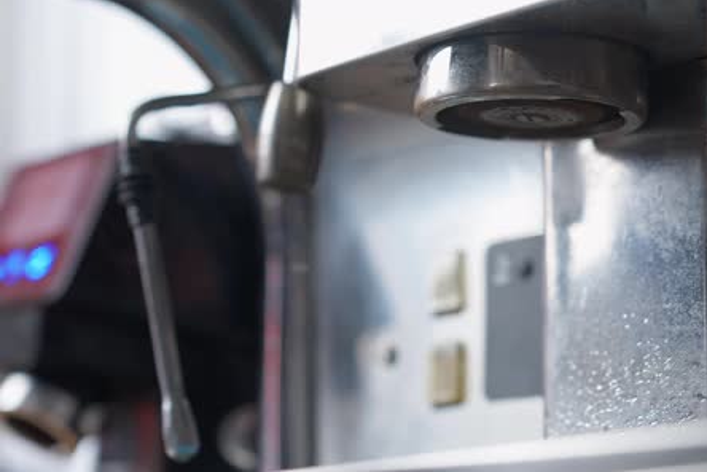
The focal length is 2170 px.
Q: Estimate the distance from the camera to the curved metal housing at column 532, row 86. Give it in millimetres. Tell me briefly.
A: About 677mm.
Q: How long is the curved metal housing at column 532, row 86 from one end to the other? Give it in millimetres. Answer in a sentence.
A: It's about 72mm long.
